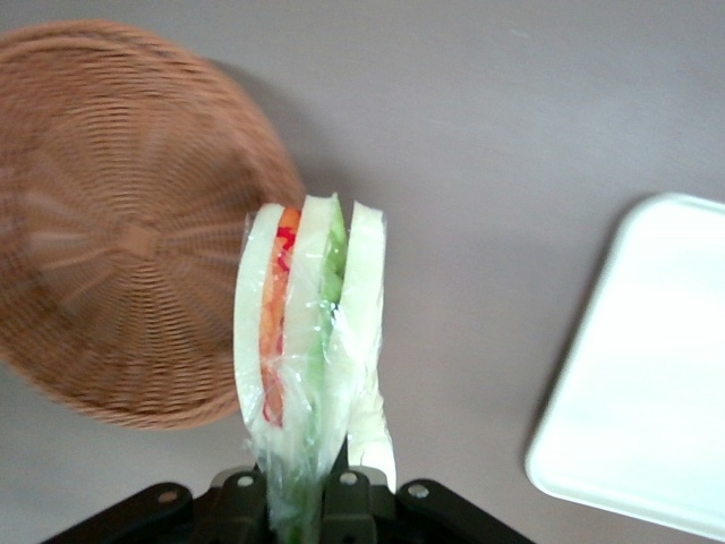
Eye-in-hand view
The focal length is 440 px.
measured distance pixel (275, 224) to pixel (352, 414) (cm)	7.3
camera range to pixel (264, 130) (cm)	27.5
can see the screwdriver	false
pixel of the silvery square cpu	no silvery square cpu visible
